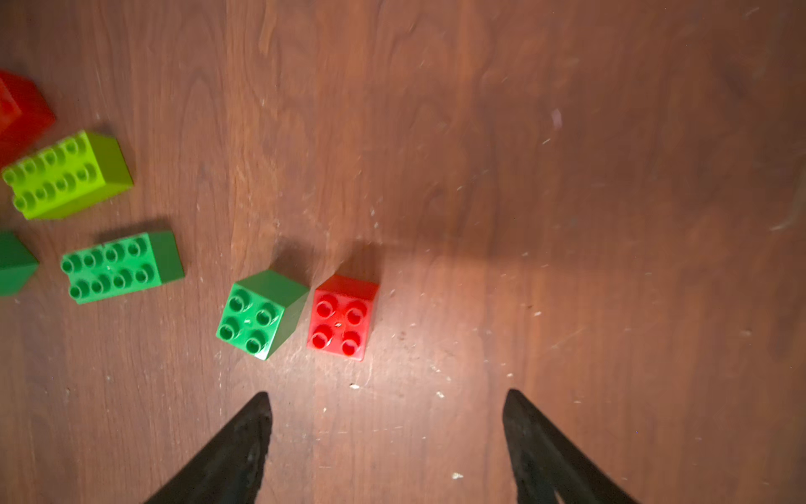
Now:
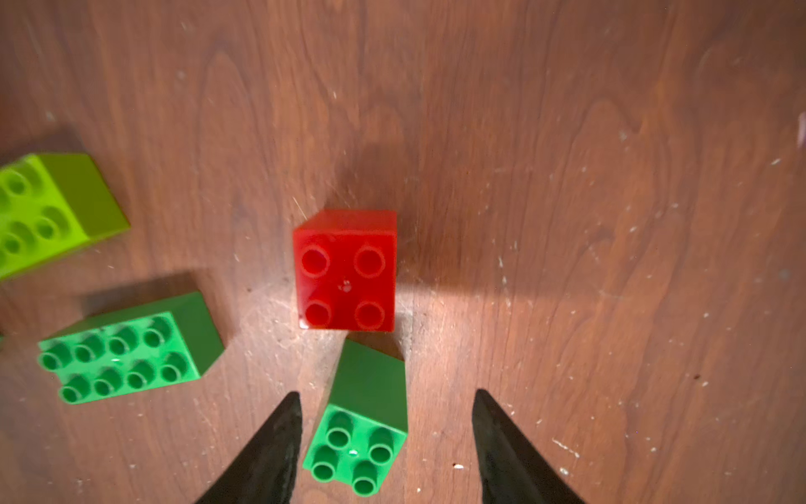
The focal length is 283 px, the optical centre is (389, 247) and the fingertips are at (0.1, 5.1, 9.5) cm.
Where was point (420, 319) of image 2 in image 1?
[319, 255]
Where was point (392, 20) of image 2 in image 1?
[296, 61]
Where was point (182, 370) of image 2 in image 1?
[150, 275]
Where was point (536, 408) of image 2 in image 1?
[411, 333]
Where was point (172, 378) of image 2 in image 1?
[142, 280]
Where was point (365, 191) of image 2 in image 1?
[281, 162]
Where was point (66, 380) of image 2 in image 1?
[74, 282]
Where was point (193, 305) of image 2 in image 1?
[166, 240]
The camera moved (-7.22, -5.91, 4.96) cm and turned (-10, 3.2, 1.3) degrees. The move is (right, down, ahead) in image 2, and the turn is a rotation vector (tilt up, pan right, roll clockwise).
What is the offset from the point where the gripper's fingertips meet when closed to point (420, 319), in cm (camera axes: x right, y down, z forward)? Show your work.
Match in image 1: (319, 255)
Lens distortion: small
Corrected for the turn = (319, 255) rotated by (10, -3.2, -1.3) degrees = (301, 207)
Disparity in x = 301 − 420 = -119 px
Pixels from centre = 301 − 389 = -88 px
Depth = (focal length × move right − pixels from centre × move ahead) / disparity = (283 × (-7.22) − (-88) × 4.96) / (-119) = (-2043.26 − (-436.48)) / (-119) = -1606.78 / (-119) = 13.5 cm
Right of the camera ≈ 1.5 cm
Down from the camera ≈ 3.2 cm
From the fingertips = (right, down, depth) − fingertips = (1.5, 3.2, 13.5) − (0.1, 5.1, 9.5) = (1.4, -1.9, 4.0) cm
If I closed now, would that point be between the fingertips? no
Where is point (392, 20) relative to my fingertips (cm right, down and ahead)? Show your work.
Match in image 1: (296, 61)
Lens distortion: small
Corrected for the turn = (296, 61) rotated by (10, -3.2, -1.3) degrees = (257, -23)
Disparity in x = 257 − 392 = -135 px
Pixels from centre = 257 − 389 = -132 px
Depth = (focal length × move right − pixels from centre × move ahead) / disparity = (283 × (-7.22) − (-132) × 4.96) / (-135) = (-2043.26 − (-654.72)) / (-135) = -1388.54 / (-135) = 10.3 cm
Right of the camera ≈ 0.1 cm
Down from the camera ≈ -7.7 cm
From the fingertips = (right, down, depth) − fingertips = (0.1, -7.7, 10.3) − (0.1, 5.1, 9.5) = (0.0, -12.8, 0.8) cm
If I closed now, would that point be between the fingertips? no
